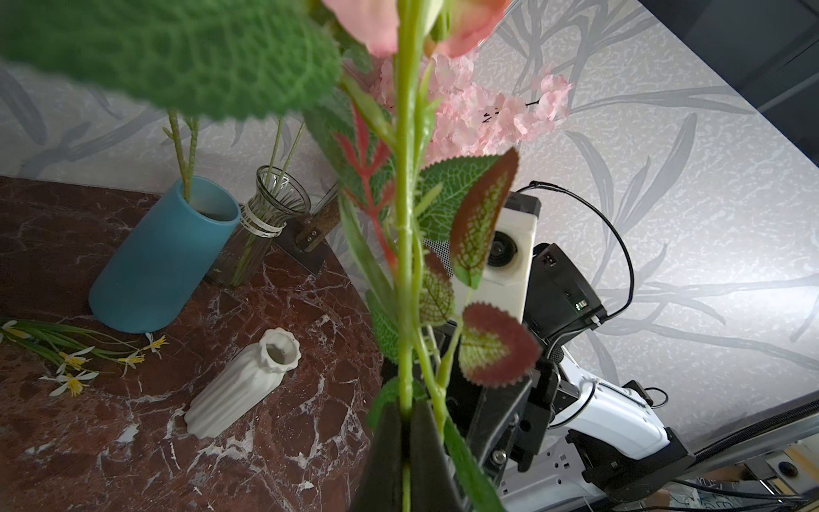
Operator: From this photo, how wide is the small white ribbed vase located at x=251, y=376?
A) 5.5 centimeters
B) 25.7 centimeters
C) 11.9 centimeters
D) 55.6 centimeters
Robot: A)
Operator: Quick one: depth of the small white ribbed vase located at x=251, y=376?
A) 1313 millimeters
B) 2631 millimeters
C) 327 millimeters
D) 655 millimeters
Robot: C)
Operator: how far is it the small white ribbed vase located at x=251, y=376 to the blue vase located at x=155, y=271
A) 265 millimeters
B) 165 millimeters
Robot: B)
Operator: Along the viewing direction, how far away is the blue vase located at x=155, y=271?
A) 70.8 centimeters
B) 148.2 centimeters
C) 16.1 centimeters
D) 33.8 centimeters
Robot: D)
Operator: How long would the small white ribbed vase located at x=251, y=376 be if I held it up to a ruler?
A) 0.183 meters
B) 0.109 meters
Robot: A)
